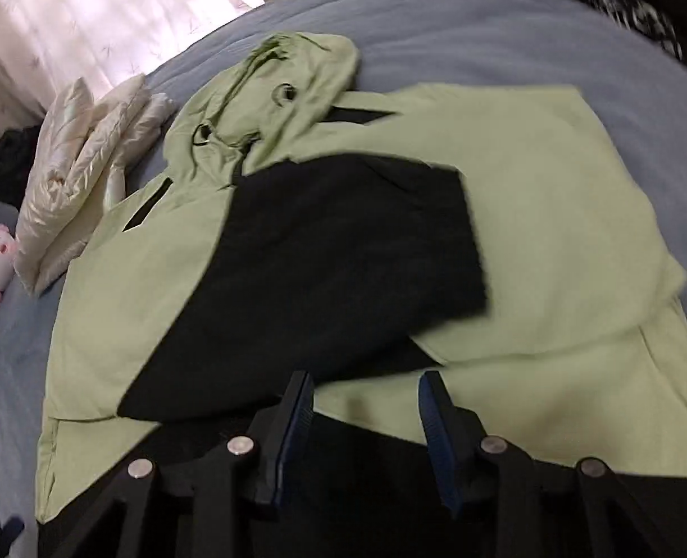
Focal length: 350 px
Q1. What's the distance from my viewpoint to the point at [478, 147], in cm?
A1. Depth: 18.5 cm.

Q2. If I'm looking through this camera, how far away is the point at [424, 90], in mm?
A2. Its depth is about 234 mm.

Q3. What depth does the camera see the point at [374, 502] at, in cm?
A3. Somewhere near 11.2 cm.

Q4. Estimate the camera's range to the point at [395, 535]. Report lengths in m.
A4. Roughly 0.101 m from the viewpoint.

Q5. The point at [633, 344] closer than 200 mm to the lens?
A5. Yes.

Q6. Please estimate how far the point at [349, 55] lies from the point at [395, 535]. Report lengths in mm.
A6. roughly 375 mm

